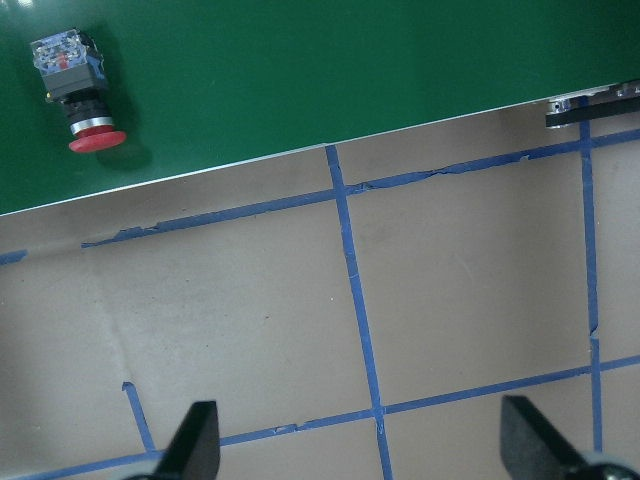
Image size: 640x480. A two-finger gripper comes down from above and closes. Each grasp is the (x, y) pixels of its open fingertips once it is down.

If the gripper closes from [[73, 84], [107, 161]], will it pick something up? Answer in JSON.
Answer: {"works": false, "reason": "finger_hits_object"}

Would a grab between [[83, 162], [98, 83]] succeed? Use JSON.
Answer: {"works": false, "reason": "finger_hits_object"}

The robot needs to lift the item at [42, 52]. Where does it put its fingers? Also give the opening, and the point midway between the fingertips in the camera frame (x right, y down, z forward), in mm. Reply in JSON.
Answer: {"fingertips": [[45, 107], [121, 78]], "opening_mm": 61, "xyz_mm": [-178, -106, 338]}

